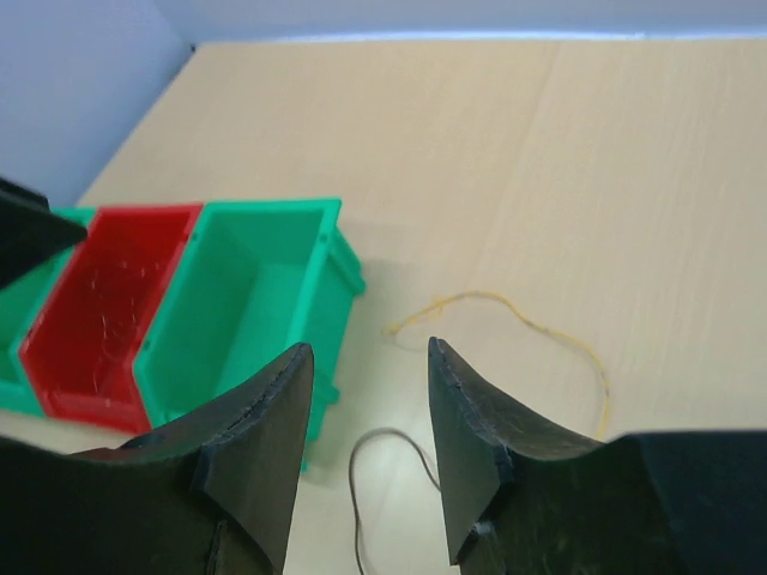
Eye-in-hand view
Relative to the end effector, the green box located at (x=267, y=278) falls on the left.
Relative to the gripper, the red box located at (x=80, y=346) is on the left.
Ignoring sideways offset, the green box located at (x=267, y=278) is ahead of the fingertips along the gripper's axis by 195 mm.
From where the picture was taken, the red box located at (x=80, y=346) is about 397 mm away.
